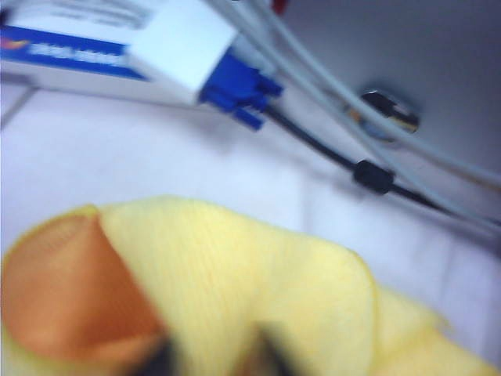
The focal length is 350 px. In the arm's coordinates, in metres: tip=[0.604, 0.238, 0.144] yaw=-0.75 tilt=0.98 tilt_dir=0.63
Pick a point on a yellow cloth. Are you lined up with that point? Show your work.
Yellow cloth: pixel (95, 305)
Going straight down, the gripper lands at: (188, 331)
Offset right in the picture ≈ -0.039 m
Offset up in the picture ≈ 0.008 m
Picture right, in the arm's axes = (cos(yaw), sin(yaw)) = (cos(-0.75), sin(-0.75)) = (0.732, -0.682)
Picture up, in the arm's axes = (-sin(yaw), cos(yaw)) = (0.682, 0.732)
Move = offset right × picture right + offset up × picture up = -0.039 × (0.732, -0.682) + 0.008 × (0.682, 0.732) = (-0.023, 0.032) m
Target = tip + move = (0.604, 0.238) + (-0.023, 0.032) = (0.581, 0.270) m
Length of the move = √((-0.023)² + 0.032²) = 0.039 m
Lined up (within 0.02 m)? 0.039 ≥ 0.02, so no
